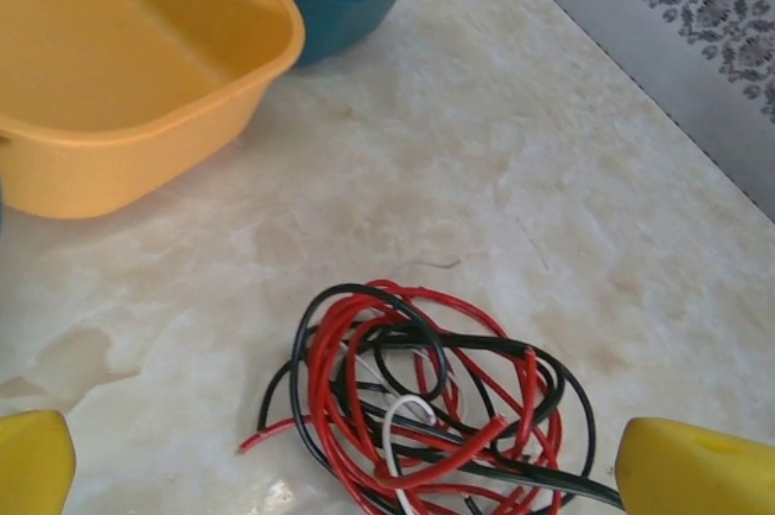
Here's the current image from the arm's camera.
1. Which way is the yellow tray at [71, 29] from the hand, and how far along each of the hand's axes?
Head 5.6 in left, 1.9 in up and 9.0 in forward.
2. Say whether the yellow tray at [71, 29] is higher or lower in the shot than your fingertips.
In the shot, the yellow tray at [71, 29] appears higher than the fingertips.
